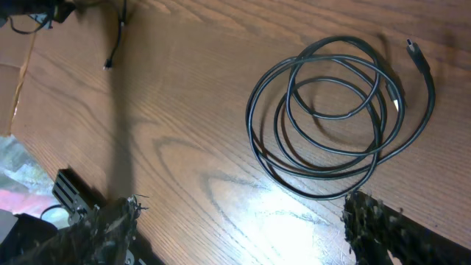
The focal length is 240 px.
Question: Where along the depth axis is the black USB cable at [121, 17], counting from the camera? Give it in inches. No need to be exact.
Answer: 19 inches

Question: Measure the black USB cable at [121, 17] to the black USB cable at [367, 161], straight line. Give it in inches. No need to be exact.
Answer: 20 inches

